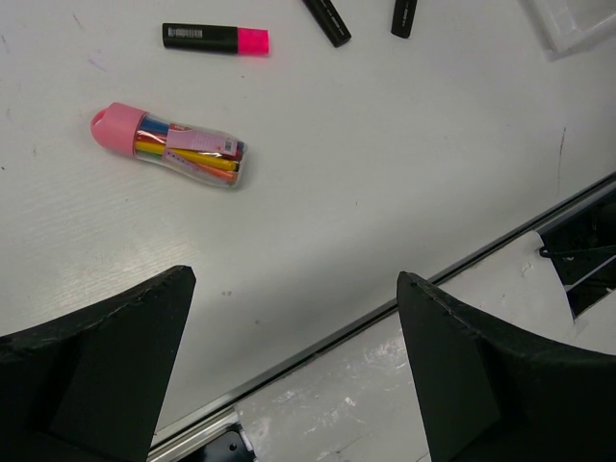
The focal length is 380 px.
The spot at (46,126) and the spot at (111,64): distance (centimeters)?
It's about 8.4 centimeters.
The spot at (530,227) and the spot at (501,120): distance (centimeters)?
It's about 14.1 centimeters.
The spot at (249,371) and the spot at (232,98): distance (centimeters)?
It's about 27.1 centimeters.
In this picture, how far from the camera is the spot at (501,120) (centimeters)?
47.9 centimeters or so.
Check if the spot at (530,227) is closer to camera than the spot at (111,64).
no
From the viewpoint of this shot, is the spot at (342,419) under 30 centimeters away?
no
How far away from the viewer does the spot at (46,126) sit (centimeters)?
About 33.6 centimeters from the camera.
